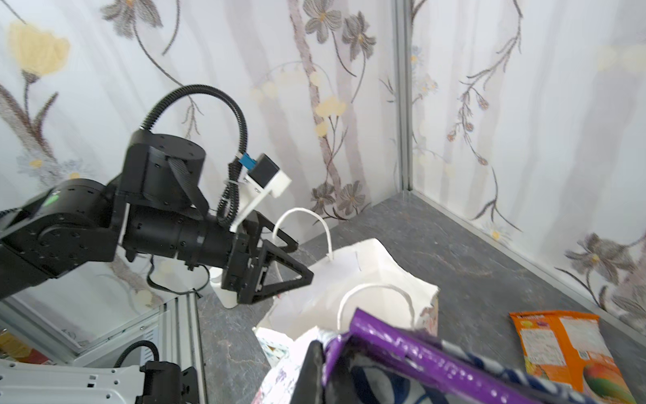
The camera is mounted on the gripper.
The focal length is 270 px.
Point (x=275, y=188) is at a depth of thirty-four centimetres.
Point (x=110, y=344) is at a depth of sixty-eight centimetres.
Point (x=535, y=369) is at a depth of forty-five centimetres.
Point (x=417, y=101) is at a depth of seventy-seven centimetres.
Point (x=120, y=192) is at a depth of twenty-seven centimetres.
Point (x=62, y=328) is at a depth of sixty-four centimetres.
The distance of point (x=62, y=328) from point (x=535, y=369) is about ninety-seven centimetres.
